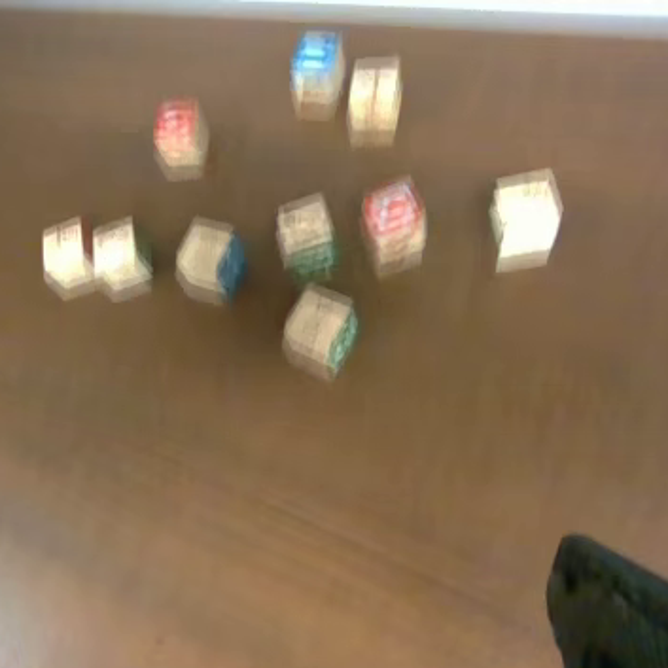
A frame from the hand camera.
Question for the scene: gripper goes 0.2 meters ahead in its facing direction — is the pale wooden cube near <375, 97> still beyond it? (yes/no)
Yes.
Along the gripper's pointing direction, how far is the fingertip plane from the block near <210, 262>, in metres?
About 0.305 meters.
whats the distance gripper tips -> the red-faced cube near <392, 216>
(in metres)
About 0.306 meters.
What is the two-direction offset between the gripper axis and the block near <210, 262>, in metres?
Left 0.029 meters; down 0.047 meters.
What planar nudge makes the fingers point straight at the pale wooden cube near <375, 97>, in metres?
Right 0.080 meters; up 0.048 meters.
